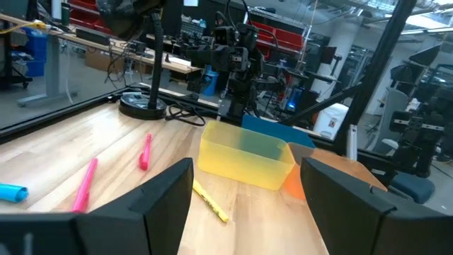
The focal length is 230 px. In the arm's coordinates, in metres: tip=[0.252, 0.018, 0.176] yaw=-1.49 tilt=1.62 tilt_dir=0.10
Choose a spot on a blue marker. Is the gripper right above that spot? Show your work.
Blue marker: pixel (13, 193)
Where the gripper would land: below the picture
Offset right in the picture ≈ -0.228 m
Offset up in the picture ≈ 0.133 m
Picture right, in the arm's axes = (cos(yaw), sin(yaw)) = (cos(-1.49), sin(-1.49)) = (0.081, -0.997)
Picture up, in the arm's axes = (-sin(yaw), cos(yaw)) = (0.997, 0.081)
Move = offset right · picture right + offset up · picture up = -0.228 · (0.081, -0.997) + 0.133 · (0.997, 0.081) = (0.114, 0.238) m
Target = tip + move = (0.252, 0.018) + (0.114, 0.238) = (0.366, 0.256) m
Distance to move = √(0.114² + 0.238²) = 0.264 m
Lined up (within 0.02 m)? 0.264 ≥ 0.02, so no
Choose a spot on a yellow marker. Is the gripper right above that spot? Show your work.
Yellow marker: pixel (199, 190)
Where the gripper would land: below the picture
Offset right in the picture ≈ -0.015 m
Offset up in the picture ≈ 0.233 m
Picture right, in the arm's axes = (cos(yaw), sin(yaw)) = (cos(-1.49), sin(-1.49)) = (0.081, -0.997)
Picture up, in the arm's axes = (-sin(yaw), cos(yaw)) = (0.997, 0.081)
Move = offset right · picture right + offset up · picture up = -0.015 · (0.081, -0.997) + 0.233 · (0.997, 0.081) = (0.231, 0.034) m
Target = tip + move = (0.252, 0.018) + (0.231, 0.034) = (0.483, 0.052) m
Distance to move = √(0.231² + 0.034²) = 0.233 m
Lined up (within 0.02 m)? 0.233 ≥ 0.02, so no
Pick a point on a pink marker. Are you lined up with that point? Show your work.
Pink marker: pixel (81, 202)
Where the gripper would land: below the picture
Offset right in the picture ≈ -0.158 m
Offset up in the picture ≈ 0.148 m
Picture right, in the arm's axes = (cos(yaw), sin(yaw)) = (cos(-1.49), sin(-1.49)) = (0.081, -0.997)
Picture up, in the arm's axes = (-sin(yaw), cos(yaw)) = (0.997, 0.081)
Move = offset right · picture right + offset up · picture up = -0.158 · (0.081, -0.997) + 0.148 · (0.997, 0.081) = (0.135, 0.170) m
Target = tip + move = (0.252, 0.018) + (0.135, 0.170) = (0.387, 0.188) m
Distance to move = √(0.135² + 0.170²) = 0.217 m
Lined up (within 0.02 m)? 0.217 ≥ 0.02, so no
